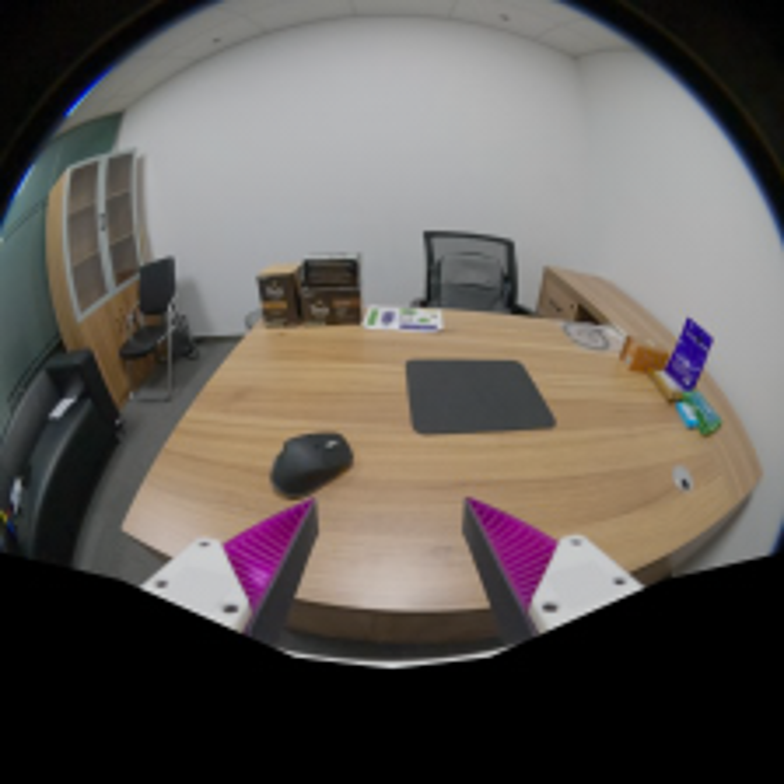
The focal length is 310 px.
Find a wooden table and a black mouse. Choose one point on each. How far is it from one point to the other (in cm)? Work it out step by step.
Wooden table: at (421, 474), depth ≈ 40.6 cm
Black mouse: at (313, 460), depth ≈ 37.1 cm
Difference in the image plane ≈ 14.2 cm
Depth difference = 40.6 - 37.1 = 3.5 cm
Total distance = sqrt(difference in the image plane^2 + depth difference^2) = sqrt(14.2^2 + 3.5^2) = 14.6 cm
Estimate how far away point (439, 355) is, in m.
0.645
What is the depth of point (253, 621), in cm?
6.2
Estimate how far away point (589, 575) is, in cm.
7.0
